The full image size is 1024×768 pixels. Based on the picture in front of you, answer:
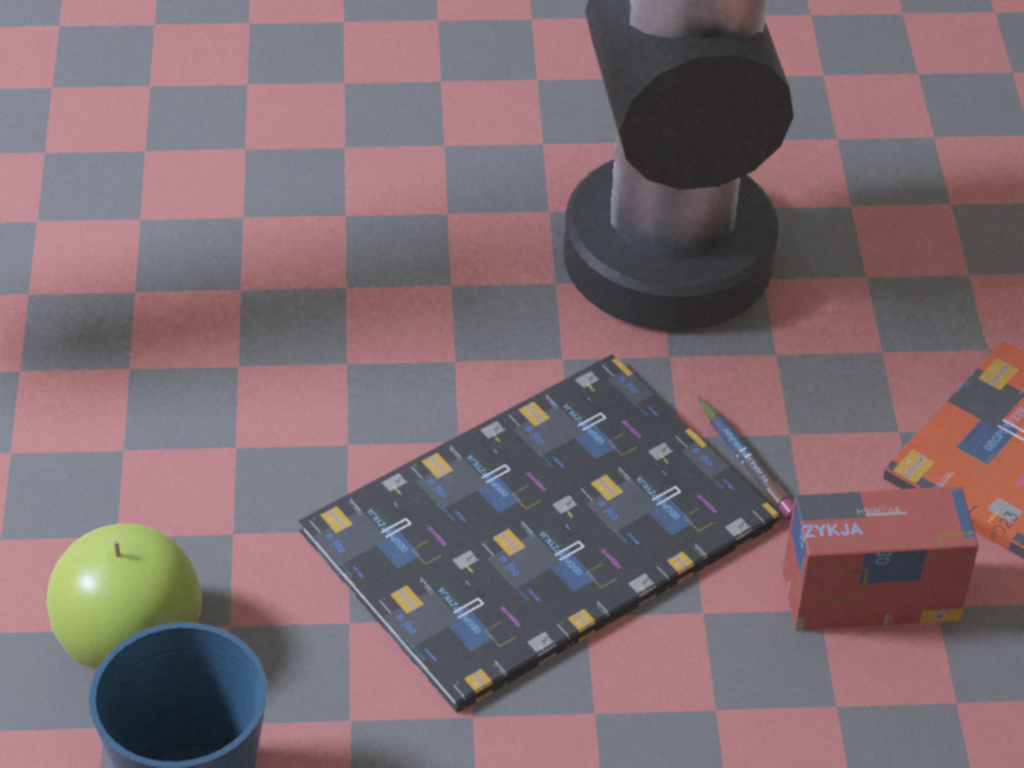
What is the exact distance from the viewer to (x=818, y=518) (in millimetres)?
1216

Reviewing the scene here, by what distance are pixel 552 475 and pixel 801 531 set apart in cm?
15.0

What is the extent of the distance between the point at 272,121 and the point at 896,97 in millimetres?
385

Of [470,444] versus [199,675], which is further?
[470,444]

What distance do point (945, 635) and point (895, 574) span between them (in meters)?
0.052

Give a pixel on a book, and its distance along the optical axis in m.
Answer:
(535,529), 1.275 m

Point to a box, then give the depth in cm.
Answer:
[879, 557], 120.7 cm

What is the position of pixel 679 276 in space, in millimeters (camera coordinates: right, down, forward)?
(93, -60, 1367)

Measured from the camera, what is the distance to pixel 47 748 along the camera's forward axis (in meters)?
1.187

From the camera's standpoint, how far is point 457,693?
1.203 m

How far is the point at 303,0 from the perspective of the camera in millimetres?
1580

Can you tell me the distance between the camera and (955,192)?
4.825 feet

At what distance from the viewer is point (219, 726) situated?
117.2 cm

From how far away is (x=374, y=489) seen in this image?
129.1cm

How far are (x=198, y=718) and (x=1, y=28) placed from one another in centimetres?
56.7

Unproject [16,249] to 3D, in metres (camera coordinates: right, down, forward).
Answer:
(-0.285, -0.077, 1.419)

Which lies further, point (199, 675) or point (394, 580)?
point (394, 580)

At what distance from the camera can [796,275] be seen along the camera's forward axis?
142.0 cm

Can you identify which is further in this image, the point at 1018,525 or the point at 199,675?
the point at 1018,525
